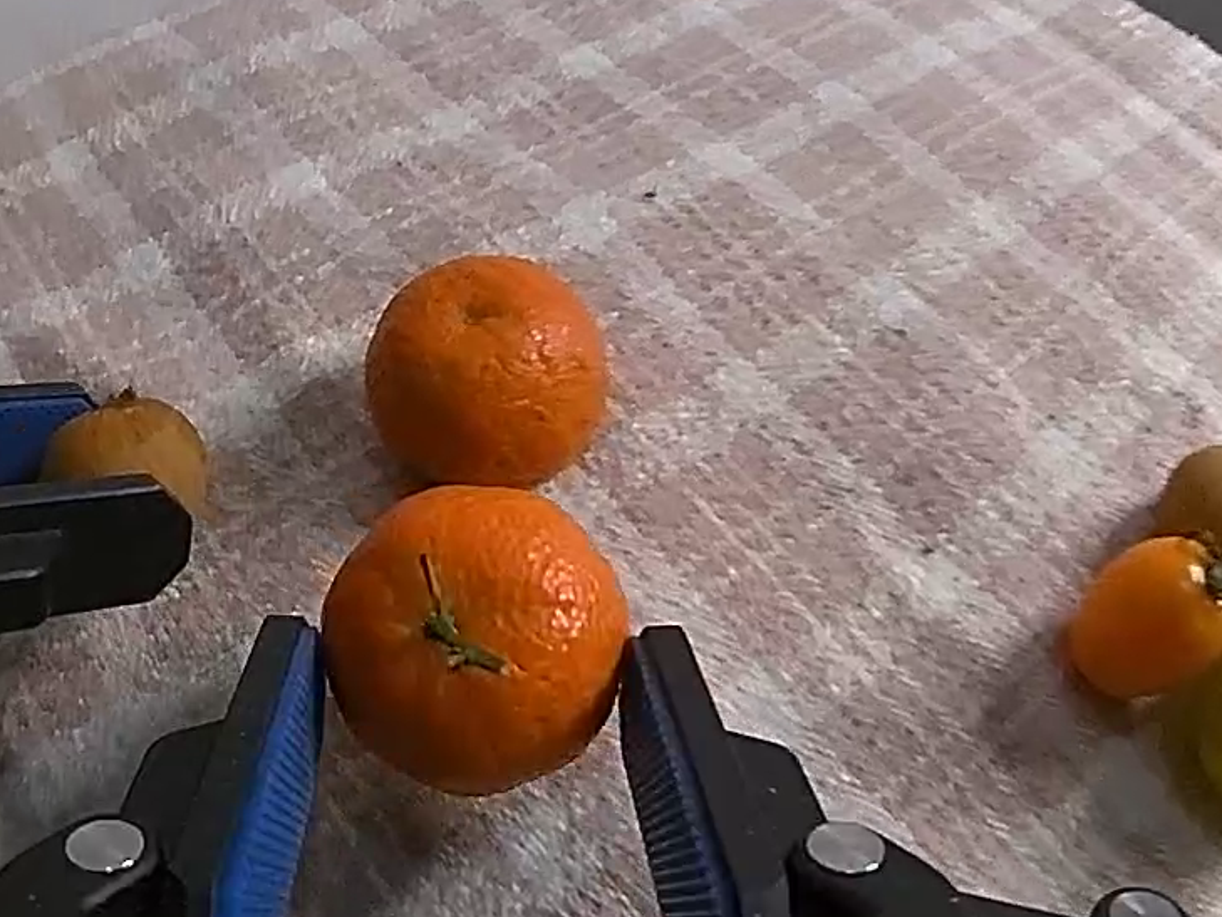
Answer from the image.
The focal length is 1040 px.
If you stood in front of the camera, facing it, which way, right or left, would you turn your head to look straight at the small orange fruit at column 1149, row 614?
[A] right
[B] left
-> [B]
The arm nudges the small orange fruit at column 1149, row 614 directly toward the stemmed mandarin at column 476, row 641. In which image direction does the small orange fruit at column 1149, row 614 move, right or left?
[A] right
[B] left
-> [B]
